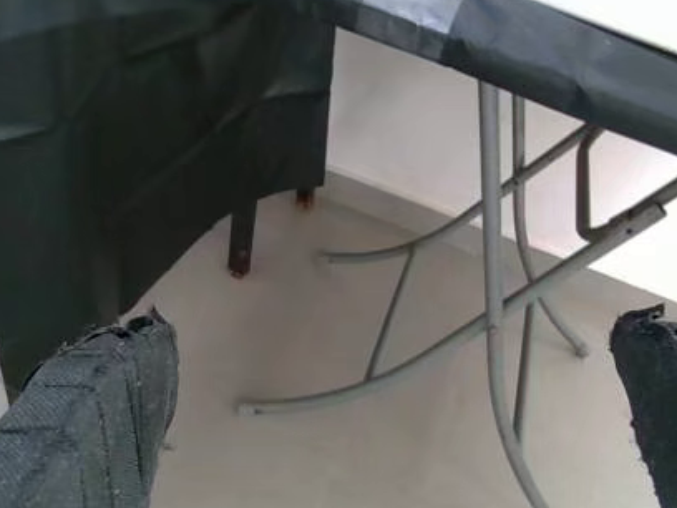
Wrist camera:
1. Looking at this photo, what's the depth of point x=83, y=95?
Around 54.2 cm.
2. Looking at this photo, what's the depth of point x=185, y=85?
Around 76.0 cm.
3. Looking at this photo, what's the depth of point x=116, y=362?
Around 8.2 cm.
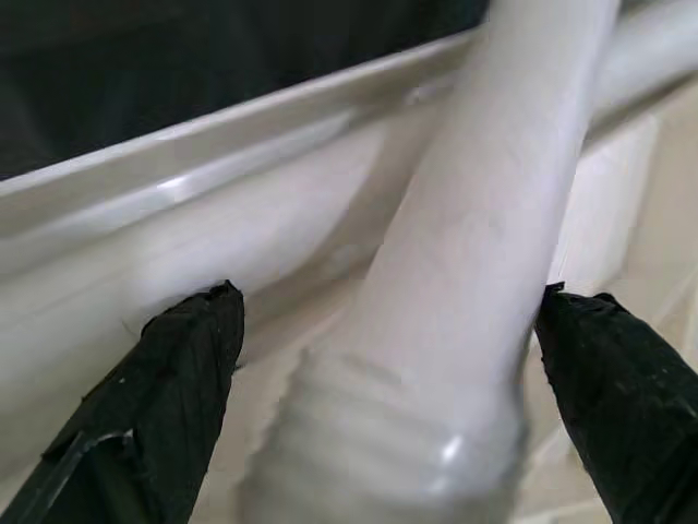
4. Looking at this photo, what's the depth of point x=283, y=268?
Around 9.7 cm.
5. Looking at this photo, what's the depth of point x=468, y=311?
Around 8.7 cm.
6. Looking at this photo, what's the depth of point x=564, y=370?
Around 8.0 cm.
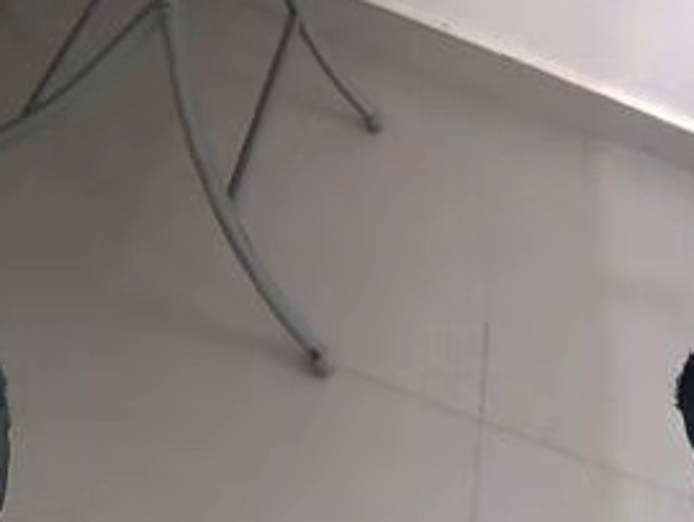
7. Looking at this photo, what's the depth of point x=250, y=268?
Around 104.4 cm.
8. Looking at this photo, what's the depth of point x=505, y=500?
Around 108.7 cm.
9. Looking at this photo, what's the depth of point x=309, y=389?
Around 108.9 cm.
